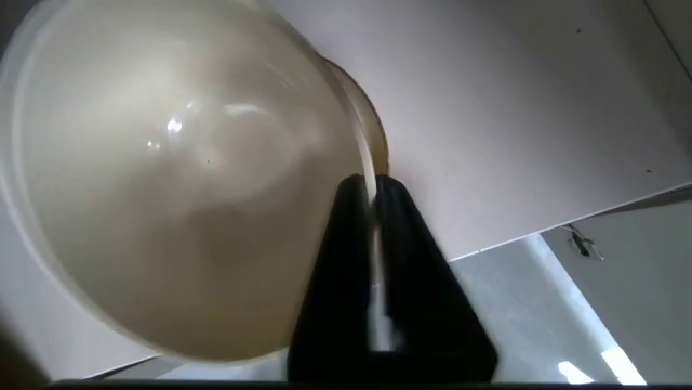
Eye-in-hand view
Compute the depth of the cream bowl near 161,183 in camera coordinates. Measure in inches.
7.0 inches
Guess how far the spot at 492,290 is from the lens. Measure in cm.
54.9 centimeters
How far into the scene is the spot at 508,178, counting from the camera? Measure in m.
0.178 meters
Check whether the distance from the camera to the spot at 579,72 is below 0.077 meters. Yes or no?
no
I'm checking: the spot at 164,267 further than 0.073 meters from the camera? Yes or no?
yes
